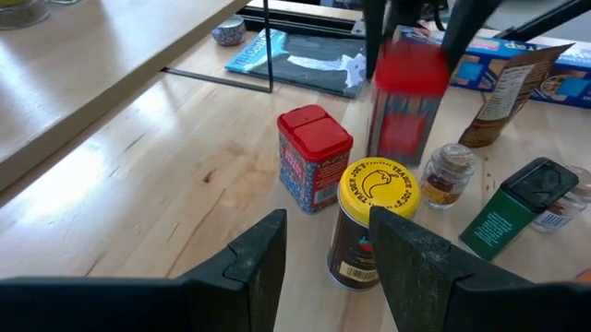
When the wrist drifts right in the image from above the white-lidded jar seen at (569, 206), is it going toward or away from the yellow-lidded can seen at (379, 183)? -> away from
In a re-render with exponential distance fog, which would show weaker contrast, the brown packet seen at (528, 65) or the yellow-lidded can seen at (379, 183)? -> the brown packet
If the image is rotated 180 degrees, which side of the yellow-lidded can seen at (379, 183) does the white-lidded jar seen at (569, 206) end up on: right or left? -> left
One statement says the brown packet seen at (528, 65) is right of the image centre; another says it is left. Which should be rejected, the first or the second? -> the second
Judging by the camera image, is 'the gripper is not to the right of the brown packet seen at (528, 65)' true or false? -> true
